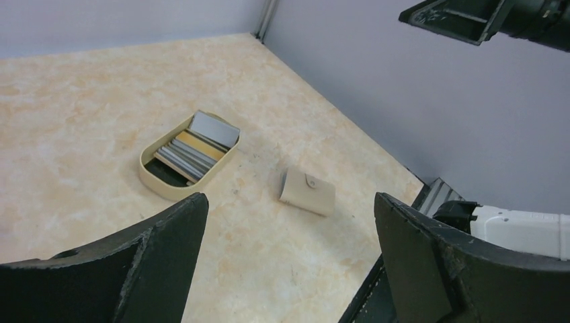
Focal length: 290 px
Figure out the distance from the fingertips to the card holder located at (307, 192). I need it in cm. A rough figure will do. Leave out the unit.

41

